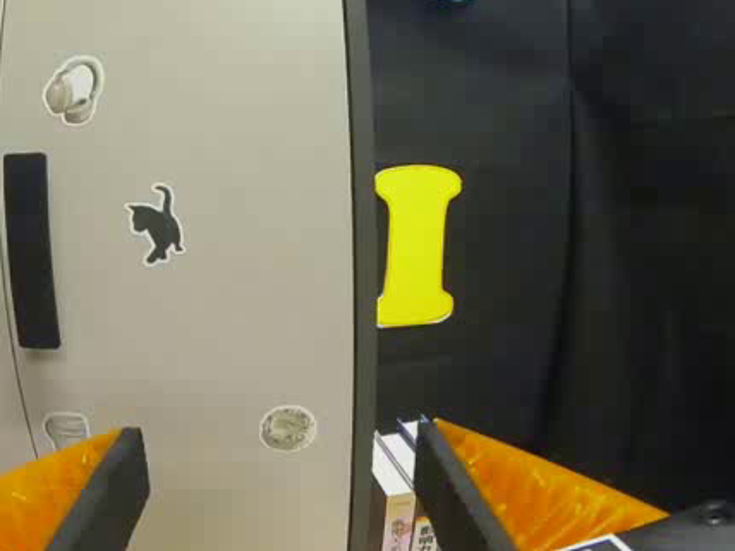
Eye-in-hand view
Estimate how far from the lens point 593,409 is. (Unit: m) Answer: 0.925
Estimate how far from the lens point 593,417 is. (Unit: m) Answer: 0.925
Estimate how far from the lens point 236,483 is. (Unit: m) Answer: 0.408
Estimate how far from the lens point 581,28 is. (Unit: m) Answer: 0.891
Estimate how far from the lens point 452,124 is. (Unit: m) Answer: 0.952
